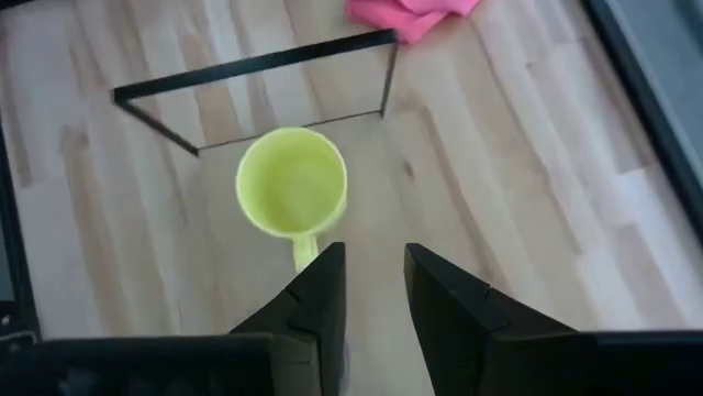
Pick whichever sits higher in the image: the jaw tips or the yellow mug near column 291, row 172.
In the image, the yellow mug near column 291, row 172 appears higher than the jaw tips.

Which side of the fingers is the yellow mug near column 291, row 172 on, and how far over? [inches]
Looks like 2.6 inches to the left.

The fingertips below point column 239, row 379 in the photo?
No.

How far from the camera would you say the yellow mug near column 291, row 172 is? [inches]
13.0 inches or so.

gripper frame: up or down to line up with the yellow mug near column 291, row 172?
Go down.

